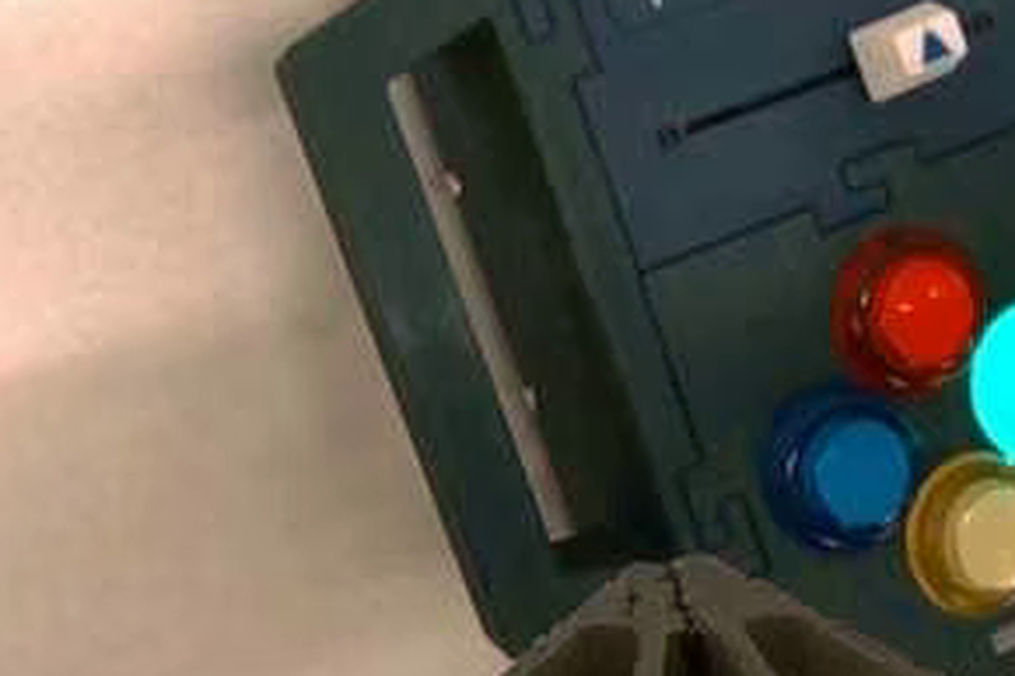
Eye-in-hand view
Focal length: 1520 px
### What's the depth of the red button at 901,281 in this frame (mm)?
287 mm or so.

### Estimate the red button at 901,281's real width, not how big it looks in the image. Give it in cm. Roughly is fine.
Close to 3 cm.

